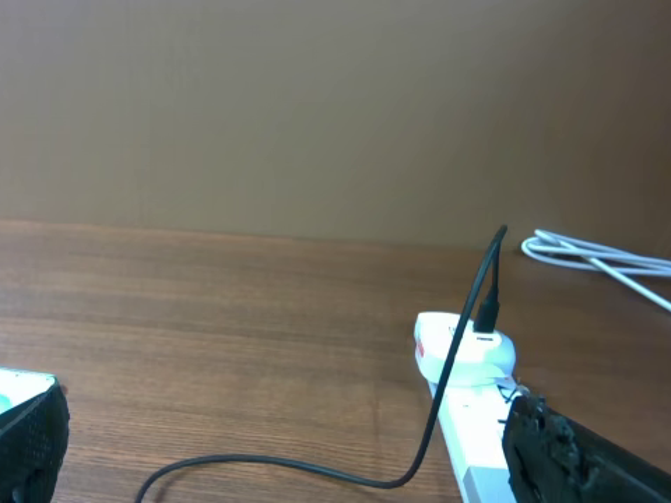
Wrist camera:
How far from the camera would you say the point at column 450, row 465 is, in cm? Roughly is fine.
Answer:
32
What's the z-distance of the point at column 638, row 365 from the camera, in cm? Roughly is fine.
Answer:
45
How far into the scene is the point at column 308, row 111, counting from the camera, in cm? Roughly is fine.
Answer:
57
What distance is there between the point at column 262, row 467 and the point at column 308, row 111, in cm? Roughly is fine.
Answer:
42
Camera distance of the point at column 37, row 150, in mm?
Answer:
566
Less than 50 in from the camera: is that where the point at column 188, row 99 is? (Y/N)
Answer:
Y
